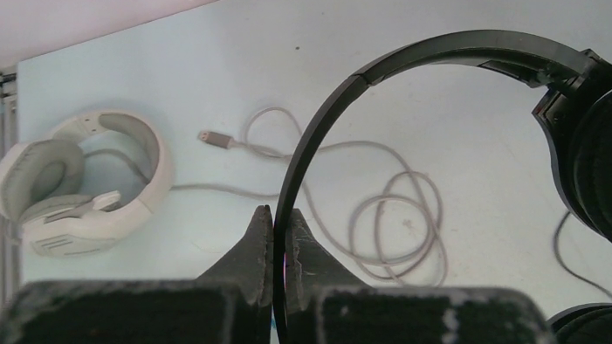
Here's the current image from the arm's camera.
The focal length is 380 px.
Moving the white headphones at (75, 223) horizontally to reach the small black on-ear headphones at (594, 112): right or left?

right

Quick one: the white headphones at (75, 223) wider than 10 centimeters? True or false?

True.

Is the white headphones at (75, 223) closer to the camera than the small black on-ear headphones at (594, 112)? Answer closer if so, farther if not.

farther

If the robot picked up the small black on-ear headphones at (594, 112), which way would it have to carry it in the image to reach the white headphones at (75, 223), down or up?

down

